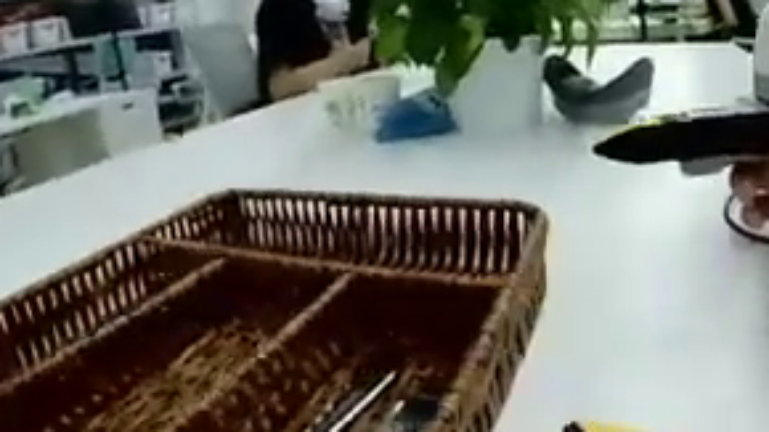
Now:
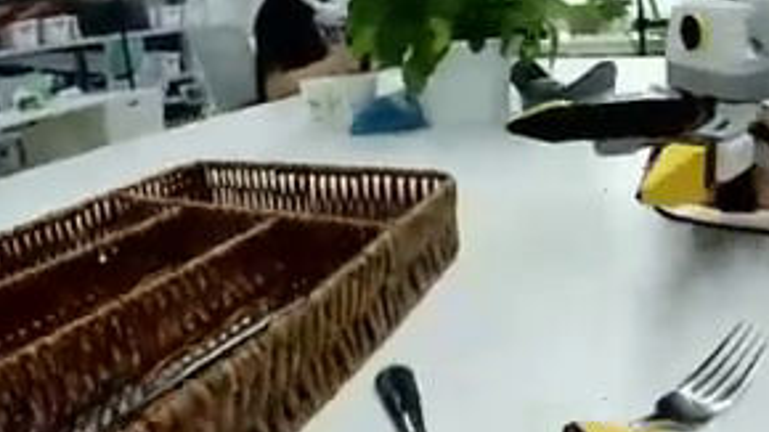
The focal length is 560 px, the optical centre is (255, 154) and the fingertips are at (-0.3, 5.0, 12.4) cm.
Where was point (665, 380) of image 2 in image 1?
out of view
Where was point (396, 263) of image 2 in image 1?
[510, 332]
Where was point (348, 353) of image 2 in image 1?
out of view
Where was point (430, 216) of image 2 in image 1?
[531, 263]
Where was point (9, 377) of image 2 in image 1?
out of view
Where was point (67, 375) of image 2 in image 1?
out of view
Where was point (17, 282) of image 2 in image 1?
[38, 373]
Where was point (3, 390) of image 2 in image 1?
out of view
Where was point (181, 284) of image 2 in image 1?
[253, 375]
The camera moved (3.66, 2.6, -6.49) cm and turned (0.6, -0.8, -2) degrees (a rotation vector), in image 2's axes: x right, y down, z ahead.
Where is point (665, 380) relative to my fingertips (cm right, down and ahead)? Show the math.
Match in image 1: out of view, so can't triangulate
Estimated depth ≈ 18.1 cm
Right of the camera ≈ 17.9 cm
Down from the camera ≈ 9.8 cm
From the fingertips = (right, down, depth) - fingertips = (17.9, 9.8, 18.1) - (-0.3, 5.0, 12.4) = (18.2, 4.8, 5.7) cm
If I closed now, would that point be between the fingertips? no
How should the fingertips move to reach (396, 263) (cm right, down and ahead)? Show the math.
Match in image 1: (510, 332)
Lens distortion: too large to triangulate
Estimated depth ≈ 28.0 cm
Right of the camera ≈ 7.3 cm
Down from the camera ≈ 5.6 cm
From the fingertips = (right, down, depth) - fingertips = (7.3, 5.6, 28.0) - (-0.3, 5.0, 12.4) = (7.6, 0.6, 15.6) cm
If I closed now, would that point be between the fingertips? no
